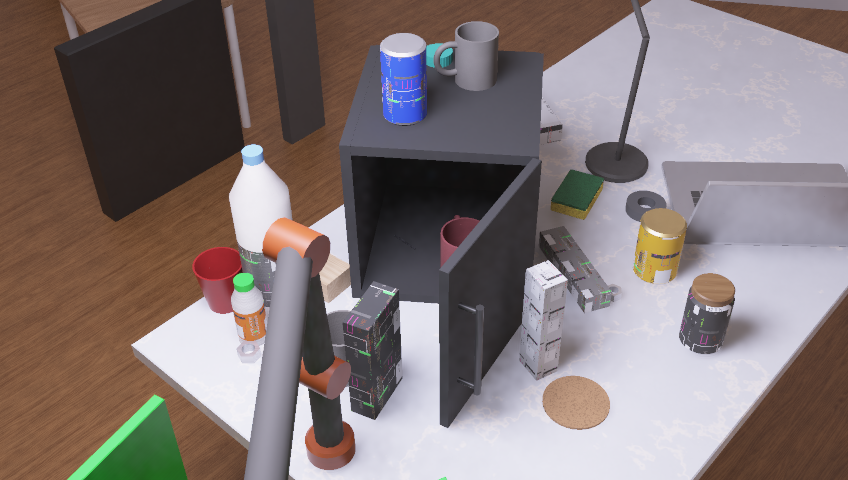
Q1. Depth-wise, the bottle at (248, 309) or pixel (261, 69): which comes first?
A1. the bottle at (248, 309)

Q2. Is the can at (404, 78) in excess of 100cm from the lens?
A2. yep

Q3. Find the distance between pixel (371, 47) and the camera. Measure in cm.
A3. 160cm

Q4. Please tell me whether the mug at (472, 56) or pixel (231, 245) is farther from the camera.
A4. pixel (231, 245)

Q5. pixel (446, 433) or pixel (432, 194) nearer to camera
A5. pixel (446, 433)

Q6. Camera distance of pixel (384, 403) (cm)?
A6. 141cm

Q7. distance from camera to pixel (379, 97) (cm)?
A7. 149cm

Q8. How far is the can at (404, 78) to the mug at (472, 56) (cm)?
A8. 14cm

